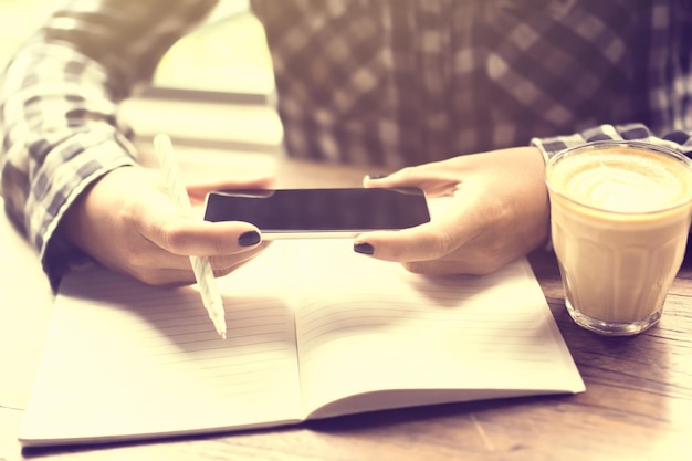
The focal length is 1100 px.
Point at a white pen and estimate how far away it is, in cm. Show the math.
Position in the image: (196, 262)
Endpoints: (160, 134), (224, 337)
Size in the image = √((224 − 160)² + (337 − 134)²) = 213 px
Actual size ≈ 12.6 cm
Depth = focal length × actual size / size in the image = 1100 × 12.6 / 213 = 65.1 cm
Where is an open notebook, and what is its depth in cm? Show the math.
Position in the image: (285, 345)
Endpoints: (42, 367), (555, 327)
Size in the image = √((555 − 42)² + (367 − 327)²) = 515 px
Actual size ≈ 29.4 cm
Depth = focal length × actual size / size in the image = 1100 × 29.4 / 515 = 62.8 cm
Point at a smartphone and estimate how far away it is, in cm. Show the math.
Position in the image: (320, 210)
Endpoints: (205, 210), (428, 210)
Size in the image = 428 − 205 = 223 px
Actual size ≈ 13.7 cm
Depth = focal length × actual size / size in the image = 1100 × 13.7 / 223 = 67.6 cm
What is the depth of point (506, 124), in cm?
86.2
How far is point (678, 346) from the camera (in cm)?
62.3
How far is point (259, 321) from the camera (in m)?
0.651
